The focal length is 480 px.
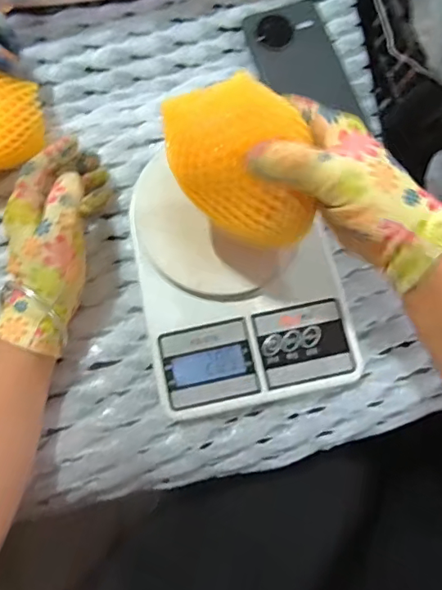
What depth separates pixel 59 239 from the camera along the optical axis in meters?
0.330

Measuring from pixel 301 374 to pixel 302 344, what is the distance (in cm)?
2.1

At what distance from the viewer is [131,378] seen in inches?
15.32

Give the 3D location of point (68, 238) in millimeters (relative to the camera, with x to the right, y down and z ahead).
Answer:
(-108, -40, 332)

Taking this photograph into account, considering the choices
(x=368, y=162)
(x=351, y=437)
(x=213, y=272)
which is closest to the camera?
(x=368, y=162)

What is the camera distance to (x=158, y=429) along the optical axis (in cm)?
38.4

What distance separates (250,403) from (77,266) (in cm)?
16.4

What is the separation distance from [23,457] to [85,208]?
7.40 inches

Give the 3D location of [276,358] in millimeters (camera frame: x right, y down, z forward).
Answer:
(39, 44, 383)

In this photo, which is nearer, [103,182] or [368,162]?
[368,162]

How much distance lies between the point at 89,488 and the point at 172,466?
0.065 metres

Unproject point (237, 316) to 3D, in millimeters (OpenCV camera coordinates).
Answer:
(11, 13, 381)

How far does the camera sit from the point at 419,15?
42.5cm

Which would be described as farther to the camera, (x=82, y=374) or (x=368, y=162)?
(x=82, y=374)

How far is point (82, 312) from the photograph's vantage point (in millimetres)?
394

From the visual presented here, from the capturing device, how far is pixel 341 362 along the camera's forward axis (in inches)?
15.25

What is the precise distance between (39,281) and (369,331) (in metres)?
0.258

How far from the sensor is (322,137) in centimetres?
28.6

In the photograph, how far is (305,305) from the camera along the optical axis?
387mm

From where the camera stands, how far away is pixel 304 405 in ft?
1.295

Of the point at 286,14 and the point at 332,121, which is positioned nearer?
the point at 332,121

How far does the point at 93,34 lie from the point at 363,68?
0.264 meters

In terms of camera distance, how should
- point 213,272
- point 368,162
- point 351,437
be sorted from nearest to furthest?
point 368,162 < point 213,272 < point 351,437
